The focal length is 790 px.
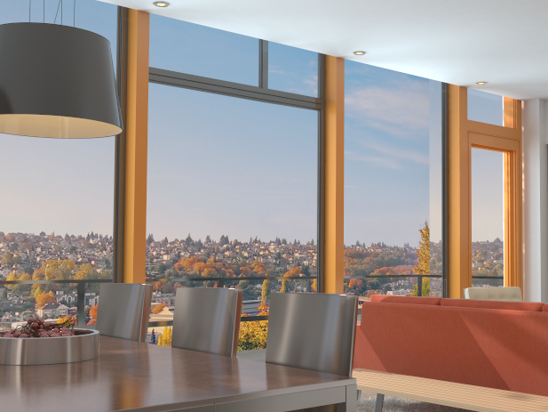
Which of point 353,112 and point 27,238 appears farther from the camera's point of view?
point 353,112

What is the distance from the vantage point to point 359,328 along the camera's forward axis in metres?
5.51

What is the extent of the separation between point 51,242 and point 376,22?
3260 mm

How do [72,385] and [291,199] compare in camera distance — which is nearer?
[72,385]

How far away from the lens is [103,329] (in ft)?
13.6

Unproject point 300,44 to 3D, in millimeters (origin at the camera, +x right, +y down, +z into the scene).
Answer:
(259, -1544, 7598)

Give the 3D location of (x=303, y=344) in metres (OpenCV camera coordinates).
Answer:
(0.11, 0.52, 2.97)

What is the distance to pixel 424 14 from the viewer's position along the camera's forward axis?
258 inches

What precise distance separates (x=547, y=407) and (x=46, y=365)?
243 centimetres

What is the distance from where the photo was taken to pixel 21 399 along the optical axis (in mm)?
2204

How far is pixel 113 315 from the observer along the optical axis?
13.6 ft

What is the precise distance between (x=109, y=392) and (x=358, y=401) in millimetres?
3657

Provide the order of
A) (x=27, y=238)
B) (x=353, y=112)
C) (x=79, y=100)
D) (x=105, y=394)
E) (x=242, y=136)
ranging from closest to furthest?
(x=105, y=394) → (x=79, y=100) → (x=27, y=238) → (x=242, y=136) → (x=353, y=112)

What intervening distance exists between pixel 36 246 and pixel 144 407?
14.6 feet

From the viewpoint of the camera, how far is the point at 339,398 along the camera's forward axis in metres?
2.48

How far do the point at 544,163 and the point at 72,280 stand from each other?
6196 millimetres

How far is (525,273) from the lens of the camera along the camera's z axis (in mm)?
9837

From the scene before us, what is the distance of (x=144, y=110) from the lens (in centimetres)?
665

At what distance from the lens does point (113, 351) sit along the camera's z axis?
3.33 meters

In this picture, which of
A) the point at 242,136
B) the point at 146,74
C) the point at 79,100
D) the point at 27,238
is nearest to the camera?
the point at 79,100

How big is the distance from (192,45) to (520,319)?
4.09 meters

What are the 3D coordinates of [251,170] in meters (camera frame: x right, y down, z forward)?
(-0.21, -0.34, 7.54)
